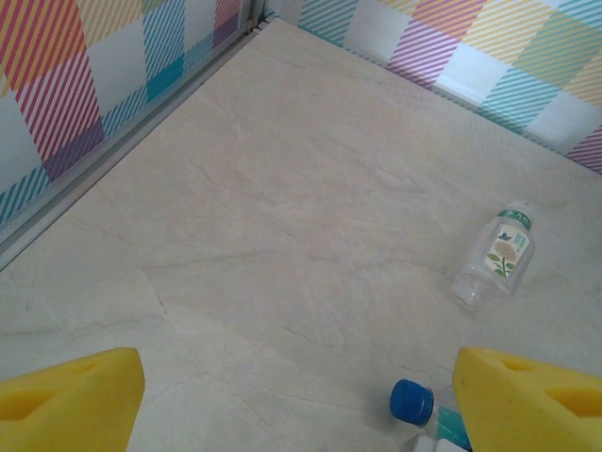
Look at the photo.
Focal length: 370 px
Given the spot at (x=238, y=211) and the spot at (x=308, y=62), return the one farther from the camera.
the spot at (x=308, y=62)

From where this photo was taken, how far away is the spot at (x=413, y=66)?
637mm

Estimate the real-world distance between the spot at (x=245, y=25) and the spot at (x=238, y=211).
440mm

Which is closer: the spot at (x=498, y=157), the spot at (x=245, y=25)?
the spot at (x=498, y=157)

Tell me the distance between the spot at (x=463, y=107) and the spot at (x=477, y=317).
415mm

What's the camera's distance to the spot at (x=463, y=107)?
654mm

